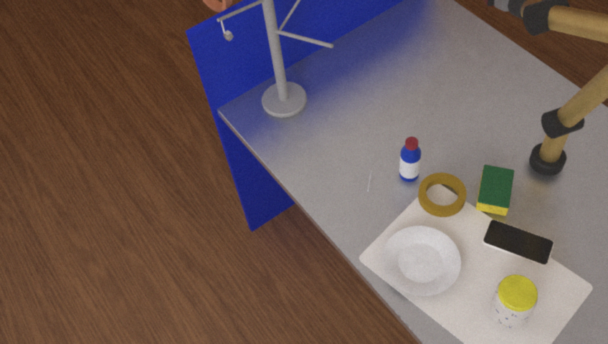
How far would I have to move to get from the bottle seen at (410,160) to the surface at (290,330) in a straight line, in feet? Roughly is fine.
3 feet
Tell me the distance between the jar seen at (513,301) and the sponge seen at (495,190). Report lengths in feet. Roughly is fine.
1 foot
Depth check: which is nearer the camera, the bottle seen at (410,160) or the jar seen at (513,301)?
the jar
